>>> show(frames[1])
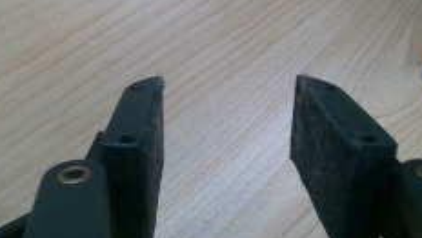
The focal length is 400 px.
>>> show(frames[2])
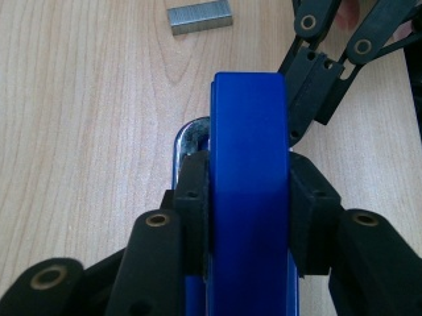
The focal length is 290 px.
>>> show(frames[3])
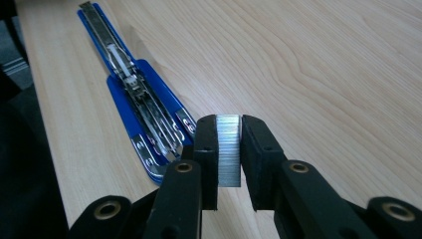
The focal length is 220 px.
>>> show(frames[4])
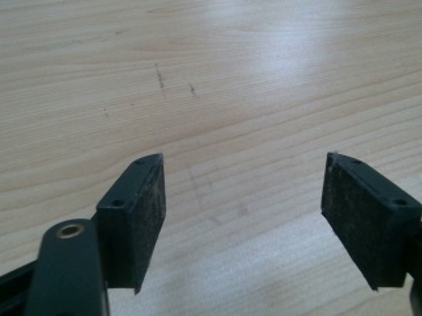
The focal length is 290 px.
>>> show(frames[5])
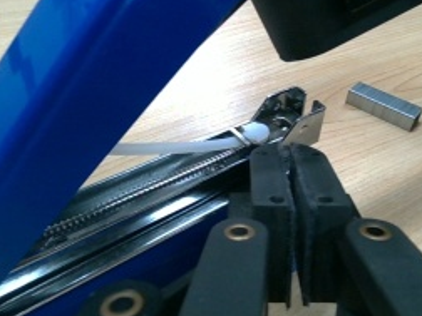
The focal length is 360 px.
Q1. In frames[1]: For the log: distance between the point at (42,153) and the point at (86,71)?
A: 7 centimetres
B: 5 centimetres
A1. B

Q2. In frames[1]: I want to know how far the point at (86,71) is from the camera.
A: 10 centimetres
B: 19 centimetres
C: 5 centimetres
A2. B

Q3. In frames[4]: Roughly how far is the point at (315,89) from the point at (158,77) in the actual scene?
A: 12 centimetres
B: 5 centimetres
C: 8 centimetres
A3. A

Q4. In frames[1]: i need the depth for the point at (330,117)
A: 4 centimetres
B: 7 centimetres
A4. B

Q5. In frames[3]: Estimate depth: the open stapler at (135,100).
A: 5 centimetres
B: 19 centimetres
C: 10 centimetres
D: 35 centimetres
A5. B

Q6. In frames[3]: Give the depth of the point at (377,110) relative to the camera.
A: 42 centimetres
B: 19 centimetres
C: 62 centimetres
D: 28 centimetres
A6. B

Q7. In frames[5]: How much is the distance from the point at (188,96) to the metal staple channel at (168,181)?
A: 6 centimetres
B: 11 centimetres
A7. B

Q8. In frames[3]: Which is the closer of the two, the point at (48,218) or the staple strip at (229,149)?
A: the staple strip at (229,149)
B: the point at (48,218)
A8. A

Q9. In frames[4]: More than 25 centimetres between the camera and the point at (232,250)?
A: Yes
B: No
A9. B

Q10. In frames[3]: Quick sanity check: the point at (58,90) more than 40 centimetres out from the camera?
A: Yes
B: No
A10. B

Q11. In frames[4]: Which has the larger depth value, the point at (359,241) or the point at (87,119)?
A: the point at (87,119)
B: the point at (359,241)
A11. A

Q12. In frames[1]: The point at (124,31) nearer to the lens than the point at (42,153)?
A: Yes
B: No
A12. B

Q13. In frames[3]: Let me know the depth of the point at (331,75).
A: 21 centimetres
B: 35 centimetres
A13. A

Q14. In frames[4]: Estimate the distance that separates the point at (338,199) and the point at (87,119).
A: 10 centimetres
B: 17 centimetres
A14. B

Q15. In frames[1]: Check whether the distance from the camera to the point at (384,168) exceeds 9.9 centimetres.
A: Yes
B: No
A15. B

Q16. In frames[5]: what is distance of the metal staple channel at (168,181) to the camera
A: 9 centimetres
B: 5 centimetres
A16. A

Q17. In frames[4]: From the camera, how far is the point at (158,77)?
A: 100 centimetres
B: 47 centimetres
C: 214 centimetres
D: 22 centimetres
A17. D

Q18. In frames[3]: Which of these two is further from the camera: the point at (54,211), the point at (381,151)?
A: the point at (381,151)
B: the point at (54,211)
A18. B

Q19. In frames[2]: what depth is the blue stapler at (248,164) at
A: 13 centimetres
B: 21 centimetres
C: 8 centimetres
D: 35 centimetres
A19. C

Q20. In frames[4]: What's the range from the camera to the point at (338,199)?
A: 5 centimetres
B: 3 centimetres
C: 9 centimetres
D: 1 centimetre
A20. C

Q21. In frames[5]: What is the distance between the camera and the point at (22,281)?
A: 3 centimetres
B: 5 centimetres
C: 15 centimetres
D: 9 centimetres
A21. D

